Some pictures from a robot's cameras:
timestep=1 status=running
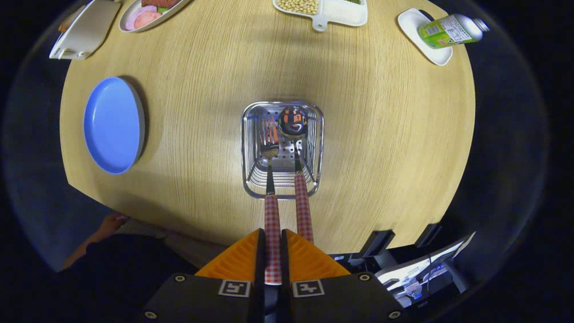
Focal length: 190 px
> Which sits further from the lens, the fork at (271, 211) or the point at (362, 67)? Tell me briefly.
the point at (362, 67)
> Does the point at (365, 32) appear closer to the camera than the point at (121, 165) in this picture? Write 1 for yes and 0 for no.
1
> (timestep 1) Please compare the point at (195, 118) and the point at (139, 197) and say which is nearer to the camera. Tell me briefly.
Pretty sure it's the point at (195, 118).
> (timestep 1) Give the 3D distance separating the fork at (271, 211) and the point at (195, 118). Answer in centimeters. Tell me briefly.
Just about 20.4 cm.
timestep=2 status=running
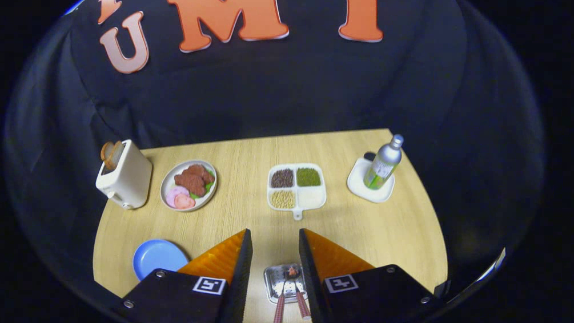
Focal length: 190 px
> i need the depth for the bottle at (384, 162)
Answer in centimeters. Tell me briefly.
About 35.6 cm from the camera.
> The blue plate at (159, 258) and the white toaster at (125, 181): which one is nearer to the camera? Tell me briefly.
Looks like the blue plate.
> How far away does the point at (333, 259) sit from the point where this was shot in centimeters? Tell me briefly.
9.4 cm.
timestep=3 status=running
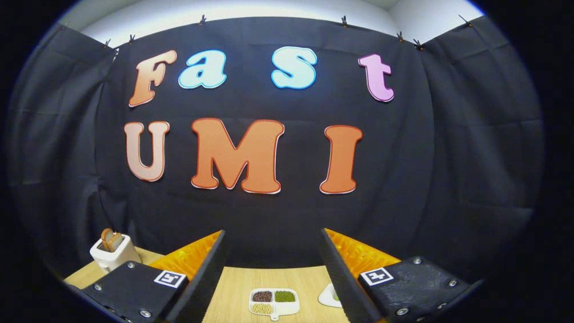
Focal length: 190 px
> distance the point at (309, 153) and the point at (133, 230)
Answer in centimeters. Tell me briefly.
It's about 108.6 cm.
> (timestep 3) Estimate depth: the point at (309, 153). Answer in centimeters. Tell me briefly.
Depth: 67.3 cm.
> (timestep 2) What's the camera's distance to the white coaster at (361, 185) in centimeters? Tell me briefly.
Estimated at 47.0 cm.
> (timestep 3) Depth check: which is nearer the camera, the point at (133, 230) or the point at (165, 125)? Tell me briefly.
The point at (165, 125) is nearer the lens.
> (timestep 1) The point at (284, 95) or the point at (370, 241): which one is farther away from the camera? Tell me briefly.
My answer is the point at (370, 241).
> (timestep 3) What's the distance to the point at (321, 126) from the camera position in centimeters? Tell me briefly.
Its depth is about 66.2 cm.
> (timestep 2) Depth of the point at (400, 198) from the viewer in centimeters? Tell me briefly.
About 43.3 cm.
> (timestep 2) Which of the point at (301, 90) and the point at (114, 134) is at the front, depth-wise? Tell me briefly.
The point at (301, 90) is nearer.
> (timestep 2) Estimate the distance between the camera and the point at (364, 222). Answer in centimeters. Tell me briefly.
The point at (364, 222) sits about 40.3 cm away.
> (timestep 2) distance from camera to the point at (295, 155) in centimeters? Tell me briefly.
It's roughly 58.6 cm from the lens.
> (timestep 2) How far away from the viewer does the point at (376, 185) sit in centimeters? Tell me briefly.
Somewhere near 43.3 cm.
